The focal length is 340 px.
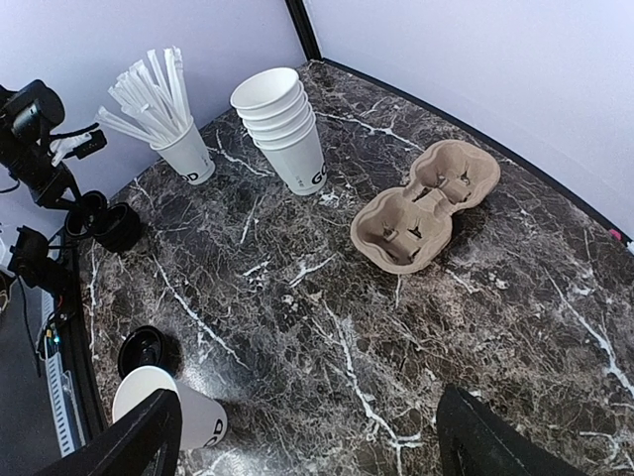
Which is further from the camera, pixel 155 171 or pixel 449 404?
pixel 155 171

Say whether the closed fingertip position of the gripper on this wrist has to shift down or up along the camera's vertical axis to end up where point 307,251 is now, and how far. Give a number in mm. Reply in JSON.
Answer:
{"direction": "up", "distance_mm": 35}

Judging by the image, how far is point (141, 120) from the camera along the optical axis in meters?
0.47

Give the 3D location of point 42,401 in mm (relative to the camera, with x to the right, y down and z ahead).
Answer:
(-477, 292, 431)

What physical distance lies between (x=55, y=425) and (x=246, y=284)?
42.2 cm

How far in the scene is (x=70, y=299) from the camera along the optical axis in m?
0.53

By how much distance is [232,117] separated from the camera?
70.1 centimetres

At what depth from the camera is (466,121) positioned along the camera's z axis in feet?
1.66

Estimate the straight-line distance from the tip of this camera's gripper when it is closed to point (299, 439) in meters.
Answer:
0.28

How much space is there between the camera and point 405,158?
19.21 inches

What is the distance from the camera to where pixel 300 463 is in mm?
302

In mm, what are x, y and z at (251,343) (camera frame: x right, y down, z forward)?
(-69, 128, 397)

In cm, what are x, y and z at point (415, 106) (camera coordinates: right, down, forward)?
(19.0, -23.2, 54.7)

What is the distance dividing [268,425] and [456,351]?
21.8 cm

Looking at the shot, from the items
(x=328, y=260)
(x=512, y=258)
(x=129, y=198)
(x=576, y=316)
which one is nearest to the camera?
(x=576, y=316)

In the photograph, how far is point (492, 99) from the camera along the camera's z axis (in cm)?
42.5

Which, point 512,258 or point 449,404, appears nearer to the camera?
point 449,404

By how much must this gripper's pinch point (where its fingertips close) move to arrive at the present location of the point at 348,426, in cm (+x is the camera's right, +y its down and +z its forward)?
(4.1, 14.2, 21.8)

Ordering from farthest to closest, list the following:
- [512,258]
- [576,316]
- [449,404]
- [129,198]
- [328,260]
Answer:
[129,198] > [328,260] > [512,258] > [576,316] > [449,404]

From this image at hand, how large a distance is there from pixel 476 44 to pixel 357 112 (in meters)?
0.25

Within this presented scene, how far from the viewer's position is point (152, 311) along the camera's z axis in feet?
1.54

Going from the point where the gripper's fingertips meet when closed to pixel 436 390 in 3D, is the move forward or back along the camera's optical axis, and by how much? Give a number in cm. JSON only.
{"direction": "forward", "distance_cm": 21.3}

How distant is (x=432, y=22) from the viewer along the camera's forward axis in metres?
0.42

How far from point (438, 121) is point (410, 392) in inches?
16.39

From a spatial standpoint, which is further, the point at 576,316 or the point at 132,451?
the point at 576,316

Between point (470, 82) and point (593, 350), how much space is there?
0.41 metres

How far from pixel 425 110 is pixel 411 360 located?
1.356ft
